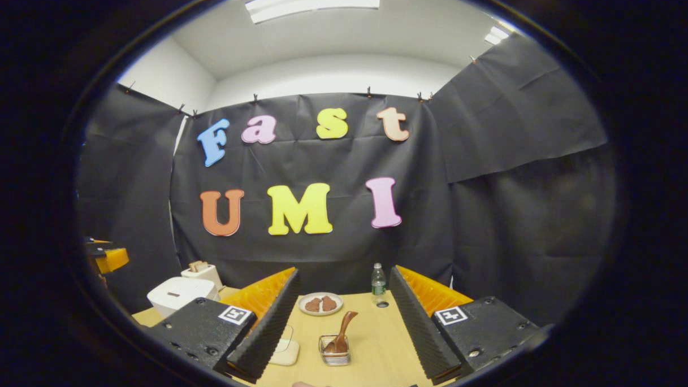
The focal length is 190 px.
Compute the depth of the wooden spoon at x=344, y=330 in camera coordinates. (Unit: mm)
371 millimeters
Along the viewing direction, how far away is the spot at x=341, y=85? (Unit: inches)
51.3 inches
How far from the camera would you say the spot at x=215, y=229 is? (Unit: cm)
88.4 centimeters
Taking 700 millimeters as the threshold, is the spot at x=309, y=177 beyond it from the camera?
yes
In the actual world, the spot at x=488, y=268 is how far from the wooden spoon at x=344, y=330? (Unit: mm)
807 millimeters
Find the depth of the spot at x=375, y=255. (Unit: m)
0.966 meters
